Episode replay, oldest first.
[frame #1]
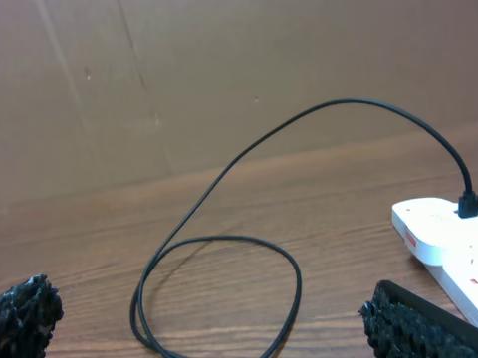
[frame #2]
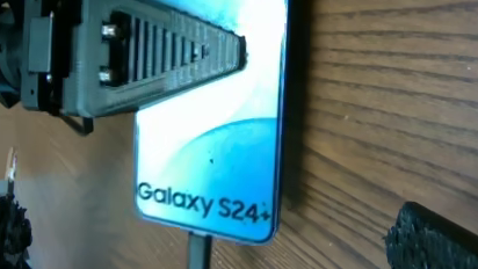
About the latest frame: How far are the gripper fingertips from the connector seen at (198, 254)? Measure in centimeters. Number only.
10.3
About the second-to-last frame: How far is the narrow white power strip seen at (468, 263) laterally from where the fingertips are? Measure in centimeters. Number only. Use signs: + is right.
21.2
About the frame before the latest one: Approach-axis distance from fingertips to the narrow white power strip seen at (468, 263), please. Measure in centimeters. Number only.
14.6
